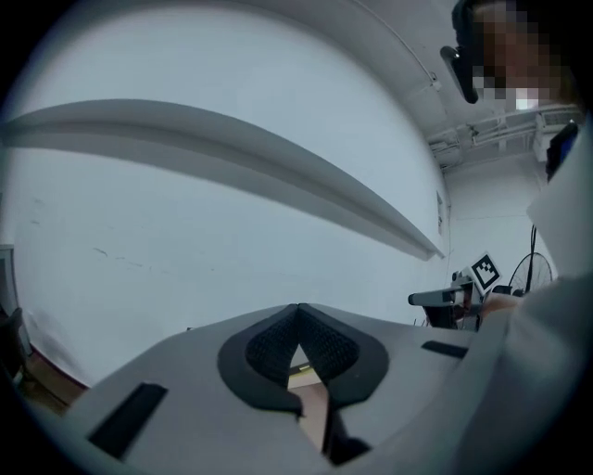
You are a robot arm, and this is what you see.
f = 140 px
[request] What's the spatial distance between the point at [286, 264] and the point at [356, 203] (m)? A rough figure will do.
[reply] 0.51 m or so.
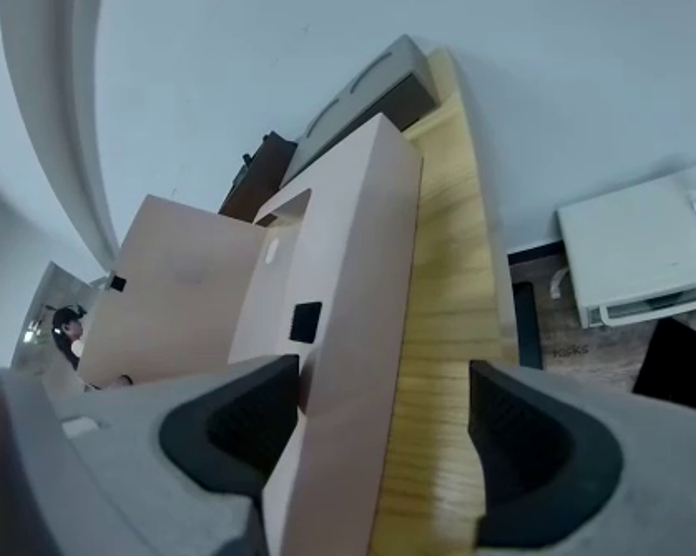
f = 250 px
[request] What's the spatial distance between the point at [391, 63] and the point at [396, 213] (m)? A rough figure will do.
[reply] 0.22 m or so.
